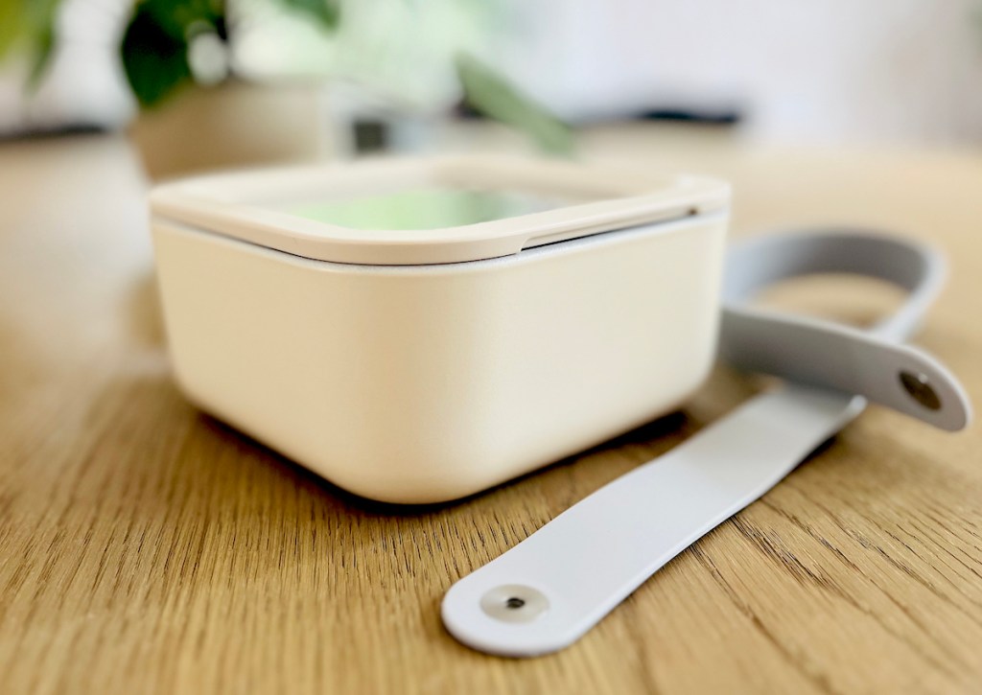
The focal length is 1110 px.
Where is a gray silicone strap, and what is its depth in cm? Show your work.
Pixel: (721, 452)
Edge pixels: (481, 649), (937, 256)
Apparent size = √((937 − 481)² + (649 − 256)²) = 602 px
True size ≈ 16.6 cm
Distance from the camera = focal length × true size ÷ apparent size = 1110 × 16.6 ÷ 602 = 30.6 cm
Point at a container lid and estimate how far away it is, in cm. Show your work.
Pixel: (430, 206)
Edge pixels: (154, 210), (728, 198)
Apparent size = √((728 − 154)² + (210 − 198)²) = 574 px
True size ≈ 16.8 cm
Distance from the camera = focal length × true size ÷ apparent size = 1110 × 16.8 ÷ 574 = 32.5 cm
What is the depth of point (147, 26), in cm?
47.5
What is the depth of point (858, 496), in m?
0.300
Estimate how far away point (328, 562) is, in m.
0.271
